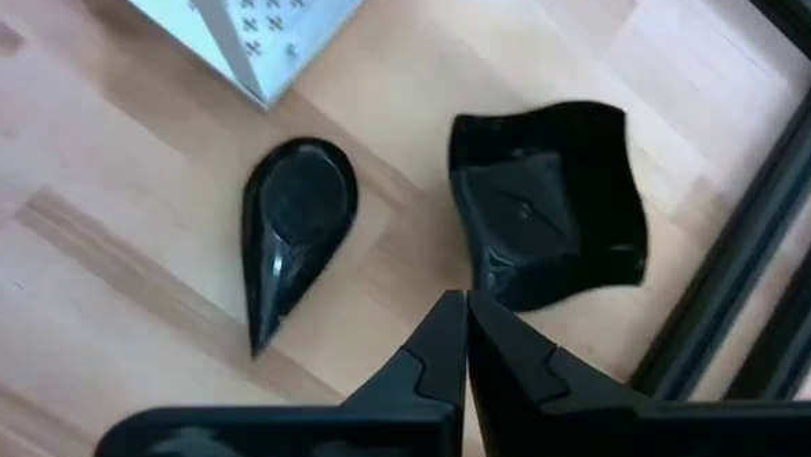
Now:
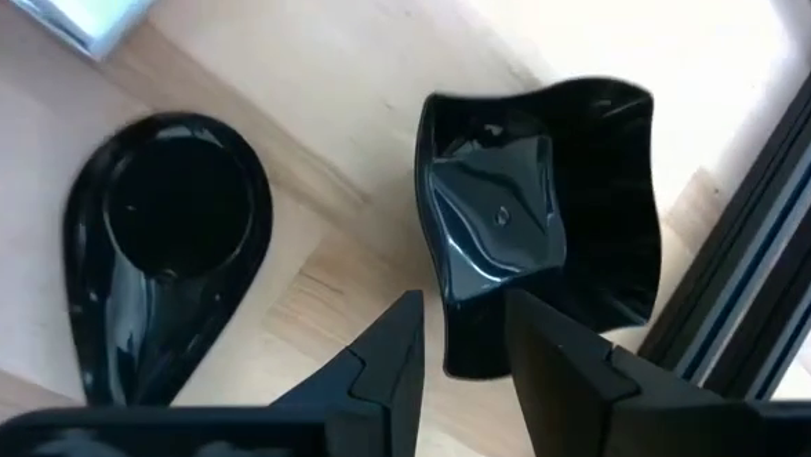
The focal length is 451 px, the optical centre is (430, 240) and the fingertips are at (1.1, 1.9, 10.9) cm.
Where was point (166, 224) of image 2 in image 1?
[294, 205]
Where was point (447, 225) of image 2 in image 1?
[479, 219]
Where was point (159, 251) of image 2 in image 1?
[290, 222]
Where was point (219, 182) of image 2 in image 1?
[326, 179]
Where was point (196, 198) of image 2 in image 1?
[312, 189]
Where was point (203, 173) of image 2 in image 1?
[317, 174]
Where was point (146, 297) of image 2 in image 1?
[280, 246]
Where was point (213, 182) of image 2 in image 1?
[322, 179]
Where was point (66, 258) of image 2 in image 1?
[242, 225]
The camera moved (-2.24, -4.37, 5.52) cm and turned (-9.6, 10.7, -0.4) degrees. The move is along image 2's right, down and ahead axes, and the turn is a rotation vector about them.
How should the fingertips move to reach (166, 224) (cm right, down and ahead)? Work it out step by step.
Match in image 1: (294, 205)
Lens distortion: small
Without the rotation = (294, 205) rotated by (9.6, -10.7, 0.4) degrees = (190, 120)
Parallax in y = 120 − 224 = -104 px
Pixels from centre = 120 − 240 = -120 px
Depth = (focal length × move down − pixels from centre × move ahead) ÷ parallax = (451 × (-4.37) − (-120) × 5.52) ÷ (-104) = (-1970.87 − (-662.4)) ÷ (-104) = -1308.47 ÷ (-104) = 12.6 cm
Right of the camera = (x − centre x) × depth ÷ focal length = (166 − 430) × 12.6 ÷ 451 = -7.4 cm
Down from the camera = (y − centre y) × depth ÷ focal length = (224 − 240) × 12.6 ÷ 451 = -0.4 cm
From the fingertips = (right, down, depth) − fingertips = (-7.4, -0.4, 12.6) − (1.1, 1.9, 10.9) = (-8.5, -2.3, 1.7) cm
Between the fingers? no
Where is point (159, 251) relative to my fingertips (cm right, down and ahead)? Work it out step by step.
Match in image 1: (290, 222)
Lens distortion: small
Without the rotation = (290, 222) rotated by (9.6, -10.7, 0.4) degrees = (187, 139)
Parallax in y = 139 − 251 = -112 px
Pixels from centre = 139 − 240 = -101 px
Depth = (focal length × move down − pixels from centre × move ahead) ÷ parallax = (451 × (-4.37) − (-101) × 5.52) ÷ (-112) = (-1970.87 − (-557.52)) ÷ (-112) = -1413.35 ÷ (-112) = 12.6 cm
Right of the camera = (x − centre x) × depth ÷ focal length = (159 − 430) × 12.6 ÷ 451 = -7.6 cm
Down from the camera = (y − centre y) × depth ÷ focal length = (251 − 240) × 12.6 ÷ 451 = 0.3 cm
From the fingertips = (right, down, depth) − fingertips = (-7.6, 0.3, 12.6) − (1.1, 1.9, 10.9) = (-8.7, -1.6, 1.7) cm
Between the fingers? no
